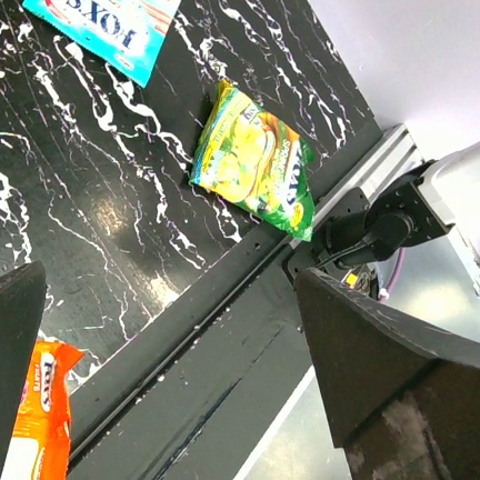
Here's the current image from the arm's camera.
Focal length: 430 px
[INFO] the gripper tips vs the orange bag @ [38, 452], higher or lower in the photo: higher
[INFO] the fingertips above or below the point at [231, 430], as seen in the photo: above
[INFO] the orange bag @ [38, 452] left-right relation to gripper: left
